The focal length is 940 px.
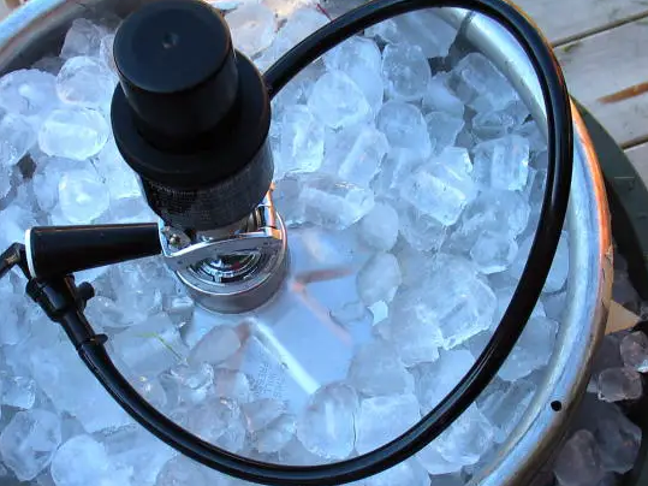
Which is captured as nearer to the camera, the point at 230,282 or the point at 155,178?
the point at 155,178

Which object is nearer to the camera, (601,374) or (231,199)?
(231,199)

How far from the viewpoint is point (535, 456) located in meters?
0.66

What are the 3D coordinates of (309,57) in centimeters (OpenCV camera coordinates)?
(-1, -13, 70)

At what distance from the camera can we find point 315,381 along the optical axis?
31.8 inches

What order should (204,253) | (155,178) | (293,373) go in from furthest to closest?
(293,373), (204,253), (155,178)

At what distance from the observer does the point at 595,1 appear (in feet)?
4.90

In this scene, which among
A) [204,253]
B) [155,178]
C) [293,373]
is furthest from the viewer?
[293,373]

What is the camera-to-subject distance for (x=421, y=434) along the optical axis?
627 mm

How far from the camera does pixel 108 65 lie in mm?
893

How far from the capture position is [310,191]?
32.8 inches

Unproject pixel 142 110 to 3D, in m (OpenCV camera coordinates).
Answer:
(-0.10, -0.07, 0.51)

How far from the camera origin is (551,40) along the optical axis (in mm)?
1464

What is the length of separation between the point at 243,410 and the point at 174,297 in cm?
12

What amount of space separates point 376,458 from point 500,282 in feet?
0.89

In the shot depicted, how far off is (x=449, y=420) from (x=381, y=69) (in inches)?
16.6

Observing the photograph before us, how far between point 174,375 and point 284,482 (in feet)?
0.62

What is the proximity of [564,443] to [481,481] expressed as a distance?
0.19 meters

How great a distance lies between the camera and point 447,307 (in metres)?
0.79

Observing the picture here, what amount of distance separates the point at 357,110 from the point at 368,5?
20 cm

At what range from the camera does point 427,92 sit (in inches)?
36.7

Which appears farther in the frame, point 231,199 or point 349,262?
point 349,262

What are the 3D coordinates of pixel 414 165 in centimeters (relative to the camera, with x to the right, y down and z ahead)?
(8, -7, 89)
